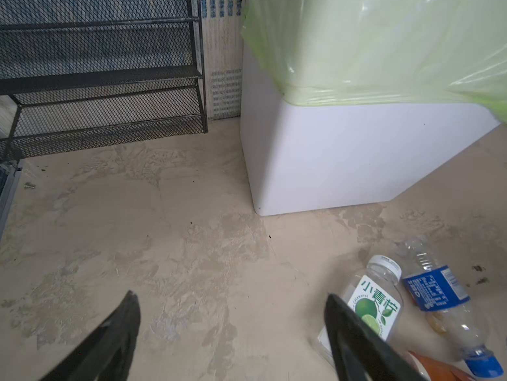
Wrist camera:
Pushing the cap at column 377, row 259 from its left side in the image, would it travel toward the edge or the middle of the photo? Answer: the edge
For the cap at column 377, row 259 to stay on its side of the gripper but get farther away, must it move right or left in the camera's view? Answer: right
